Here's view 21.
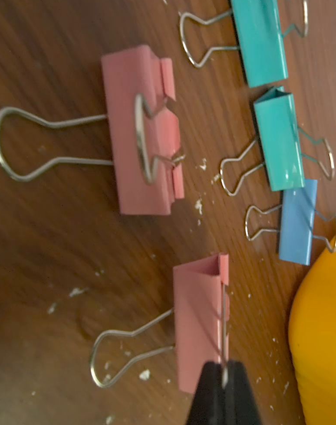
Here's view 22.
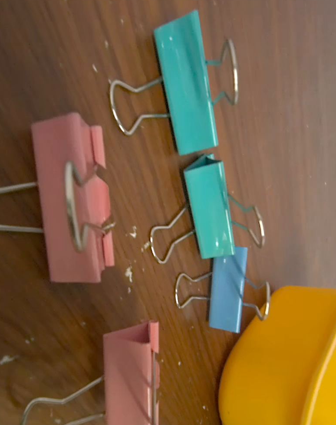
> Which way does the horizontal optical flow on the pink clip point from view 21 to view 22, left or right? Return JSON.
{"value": "left"}
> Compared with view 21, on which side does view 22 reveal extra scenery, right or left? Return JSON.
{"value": "right"}
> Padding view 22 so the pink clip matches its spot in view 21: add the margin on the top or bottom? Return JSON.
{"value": "bottom"}
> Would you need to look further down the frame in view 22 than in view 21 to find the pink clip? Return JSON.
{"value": "yes"}
